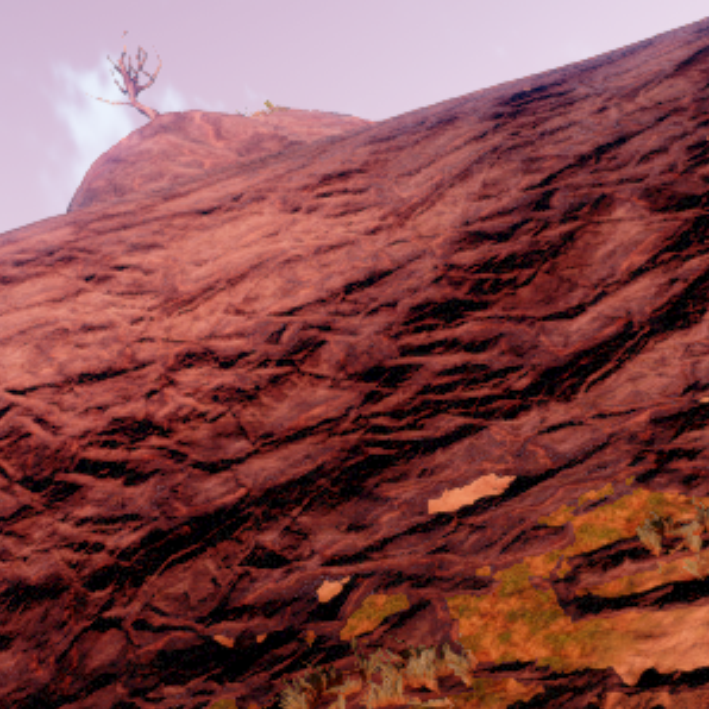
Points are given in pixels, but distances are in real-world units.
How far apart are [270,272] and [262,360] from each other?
6.64 feet

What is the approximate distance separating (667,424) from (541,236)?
346 centimetres

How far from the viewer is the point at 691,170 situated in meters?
7.03

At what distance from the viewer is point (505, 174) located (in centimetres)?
877

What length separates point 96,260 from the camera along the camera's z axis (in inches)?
431

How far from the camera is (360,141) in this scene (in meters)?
12.2

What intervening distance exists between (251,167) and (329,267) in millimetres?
5490

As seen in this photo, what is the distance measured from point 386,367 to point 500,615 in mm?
3344

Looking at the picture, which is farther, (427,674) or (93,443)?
(93,443)

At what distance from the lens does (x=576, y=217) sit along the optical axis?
7.29 meters

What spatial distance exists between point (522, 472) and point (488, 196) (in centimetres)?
483

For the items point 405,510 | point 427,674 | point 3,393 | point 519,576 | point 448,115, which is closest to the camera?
point 427,674

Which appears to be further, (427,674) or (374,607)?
(374,607)

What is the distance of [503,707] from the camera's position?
2.59 m

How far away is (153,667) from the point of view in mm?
4085

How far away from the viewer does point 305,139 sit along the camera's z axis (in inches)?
1053

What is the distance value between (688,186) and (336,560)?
4.70 m

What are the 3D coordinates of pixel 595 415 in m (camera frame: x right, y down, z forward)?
(1.43, 0.36, 4.62)

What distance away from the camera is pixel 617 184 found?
745 centimetres

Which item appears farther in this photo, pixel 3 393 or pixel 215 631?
pixel 3 393

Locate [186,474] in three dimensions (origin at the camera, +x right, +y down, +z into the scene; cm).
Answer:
(-134, 95, 597)

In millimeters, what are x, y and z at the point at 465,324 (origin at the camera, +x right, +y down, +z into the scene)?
(936, -255, 6588)

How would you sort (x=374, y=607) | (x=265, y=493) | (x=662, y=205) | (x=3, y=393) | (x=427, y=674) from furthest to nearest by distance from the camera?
1. (x=3, y=393)
2. (x=662, y=205)
3. (x=265, y=493)
4. (x=374, y=607)
5. (x=427, y=674)
